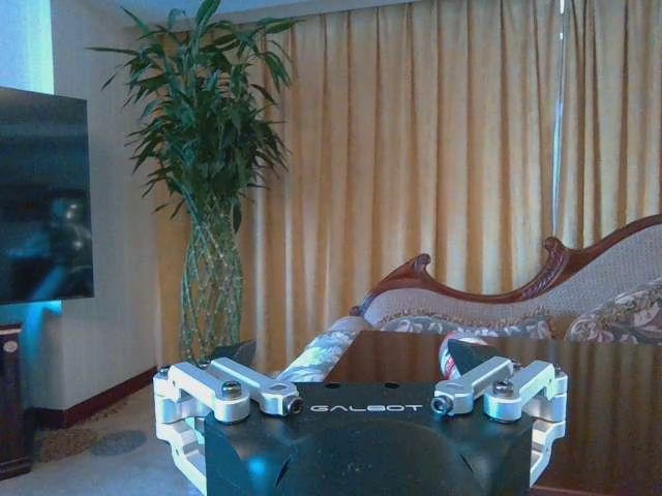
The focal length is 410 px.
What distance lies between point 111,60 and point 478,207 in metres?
2.308

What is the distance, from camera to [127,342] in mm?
2521

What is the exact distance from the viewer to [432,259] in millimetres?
2370

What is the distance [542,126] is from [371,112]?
3.145 ft

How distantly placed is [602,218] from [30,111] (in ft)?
9.472

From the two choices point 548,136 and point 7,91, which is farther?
point 548,136

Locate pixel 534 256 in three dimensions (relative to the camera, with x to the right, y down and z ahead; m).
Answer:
(1.120, 0.021, 2.253)

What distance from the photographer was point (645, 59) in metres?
2.137

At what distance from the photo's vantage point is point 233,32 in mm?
1936

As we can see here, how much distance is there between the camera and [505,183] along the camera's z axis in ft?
7.513

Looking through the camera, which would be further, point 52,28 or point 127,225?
point 127,225

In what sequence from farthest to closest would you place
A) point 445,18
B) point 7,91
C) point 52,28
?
point 445,18, point 52,28, point 7,91

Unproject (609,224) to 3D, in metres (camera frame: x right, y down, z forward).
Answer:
(1.510, -0.155, 2.201)

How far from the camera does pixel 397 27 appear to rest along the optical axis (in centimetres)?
239.1

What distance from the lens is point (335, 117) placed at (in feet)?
8.172

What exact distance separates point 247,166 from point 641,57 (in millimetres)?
2153

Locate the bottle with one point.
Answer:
[444,352]

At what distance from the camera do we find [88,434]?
202.7 cm
